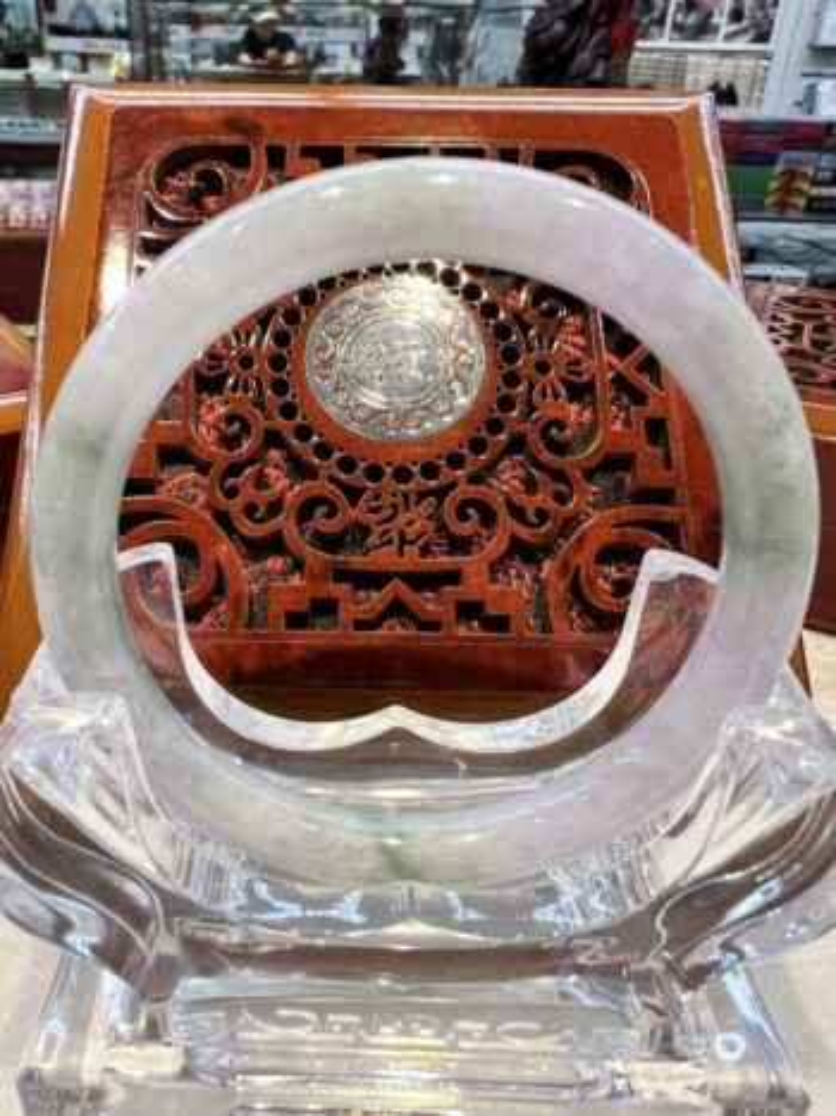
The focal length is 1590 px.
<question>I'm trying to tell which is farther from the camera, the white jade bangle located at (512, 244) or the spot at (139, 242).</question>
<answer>the spot at (139, 242)</answer>
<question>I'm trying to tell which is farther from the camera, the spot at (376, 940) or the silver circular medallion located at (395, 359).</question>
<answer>the silver circular medallion located at (395, 359)</answer>
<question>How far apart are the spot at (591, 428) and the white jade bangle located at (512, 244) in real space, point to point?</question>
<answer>around 5.6 cm</answer>
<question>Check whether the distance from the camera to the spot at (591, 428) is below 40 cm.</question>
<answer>yes</answer>
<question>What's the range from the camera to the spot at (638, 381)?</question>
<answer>around 20.8 cm</answer>
